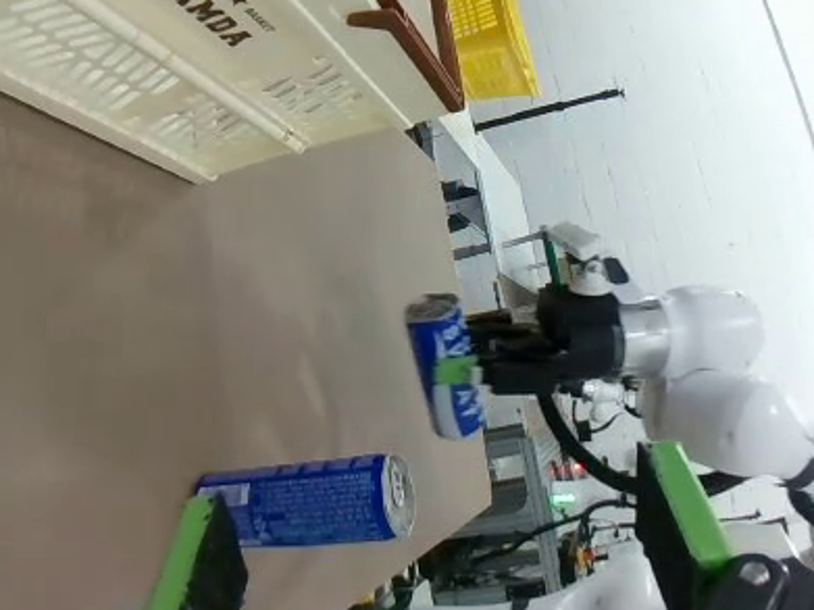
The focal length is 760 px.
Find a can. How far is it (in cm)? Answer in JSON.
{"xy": [354, 500], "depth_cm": 41.0}
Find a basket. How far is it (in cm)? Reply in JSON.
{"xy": [498, 69], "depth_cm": 149.7}
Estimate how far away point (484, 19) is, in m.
1.431
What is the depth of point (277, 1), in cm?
33.0
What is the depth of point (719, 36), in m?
3.679
